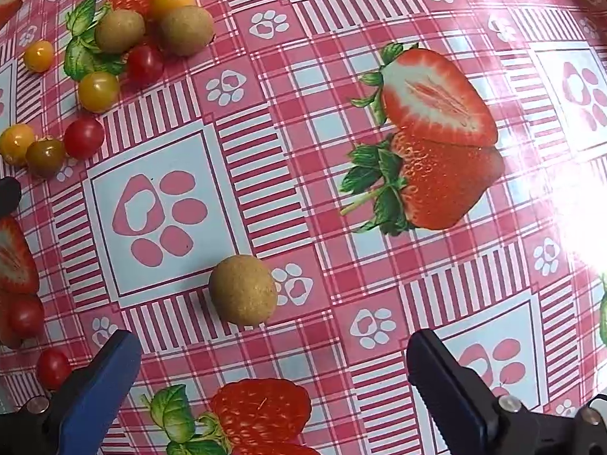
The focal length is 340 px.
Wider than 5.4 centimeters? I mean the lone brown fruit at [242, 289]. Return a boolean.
False
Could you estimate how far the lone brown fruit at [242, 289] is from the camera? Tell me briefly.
The distance from the camera to the lone brown fruit at [242, 289] is 12.3 centimeters.
